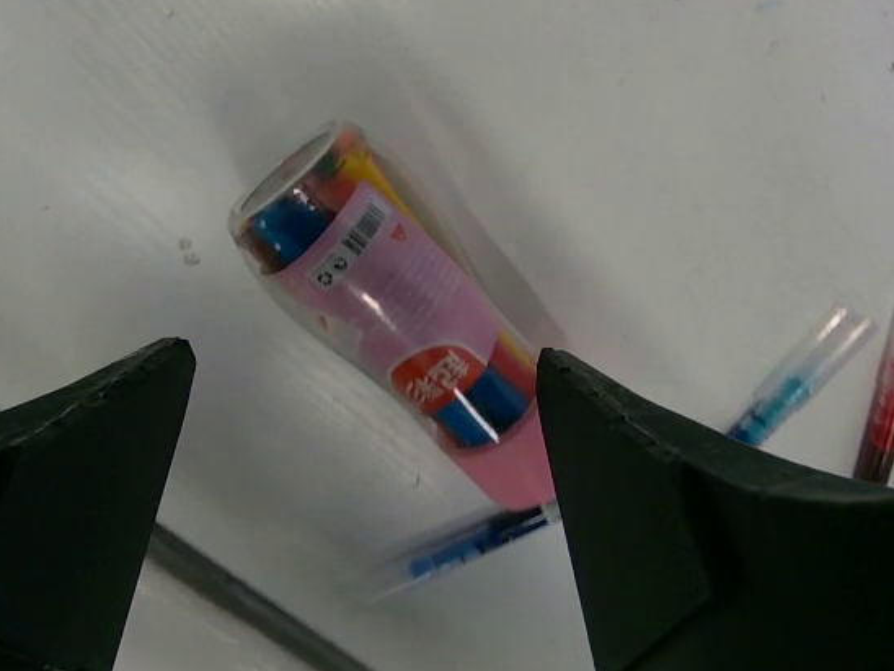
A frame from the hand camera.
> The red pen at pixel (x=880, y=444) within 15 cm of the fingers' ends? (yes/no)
no
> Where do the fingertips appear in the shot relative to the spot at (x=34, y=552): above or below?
above
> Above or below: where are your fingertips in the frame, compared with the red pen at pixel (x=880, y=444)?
above
